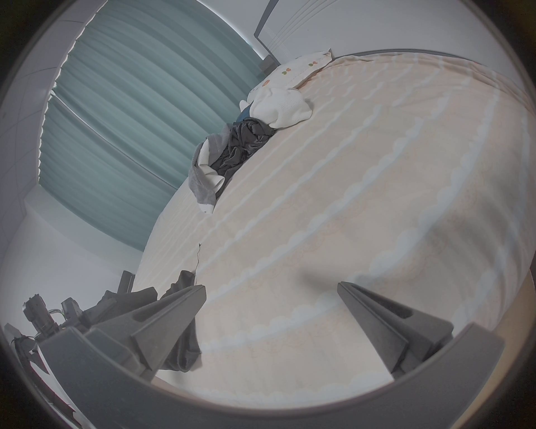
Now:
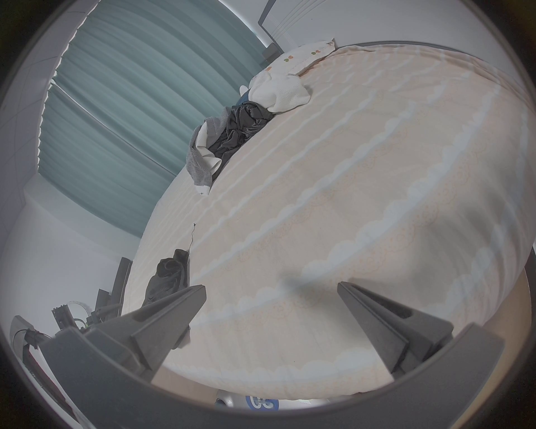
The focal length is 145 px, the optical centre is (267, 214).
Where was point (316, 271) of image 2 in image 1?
[330, 301]
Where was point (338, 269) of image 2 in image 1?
hidden
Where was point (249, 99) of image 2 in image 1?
[251, 115]
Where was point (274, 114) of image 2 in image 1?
[275, 130]
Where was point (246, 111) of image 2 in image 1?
[248, 128]
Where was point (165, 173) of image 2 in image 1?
[165, 186]
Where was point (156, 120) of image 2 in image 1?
[156, 134]
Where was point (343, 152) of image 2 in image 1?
[352, 176]
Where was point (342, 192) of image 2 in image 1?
[354, 220]
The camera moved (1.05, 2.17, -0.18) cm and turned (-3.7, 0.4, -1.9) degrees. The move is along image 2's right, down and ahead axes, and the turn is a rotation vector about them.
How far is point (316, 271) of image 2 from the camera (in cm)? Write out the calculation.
Same point in image 1: (330, 301)
Lens distortion: too large to triangulate
Estimated depth: about 11.7 cm
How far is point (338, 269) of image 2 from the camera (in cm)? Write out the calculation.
Same point in image 1: hidden, so can't triangulate
Estimated depth: about 10.6 cm
